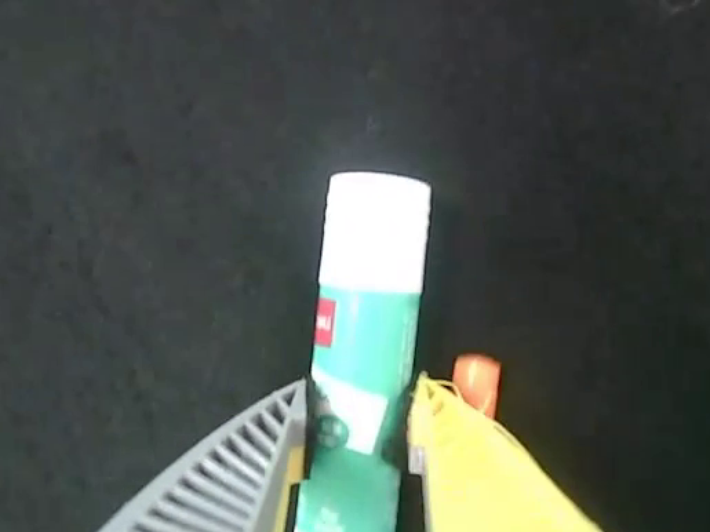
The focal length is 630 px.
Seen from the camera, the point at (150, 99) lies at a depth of 12.7 centimetres.
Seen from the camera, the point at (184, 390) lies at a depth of 13.1 centimetres.
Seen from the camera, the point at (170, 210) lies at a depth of 12.9 centimetres.
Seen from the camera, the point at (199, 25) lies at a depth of 12.7 centimetres.
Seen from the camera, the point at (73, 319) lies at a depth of 13.0 centimetres.
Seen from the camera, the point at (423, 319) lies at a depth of 13.3 centimetres.
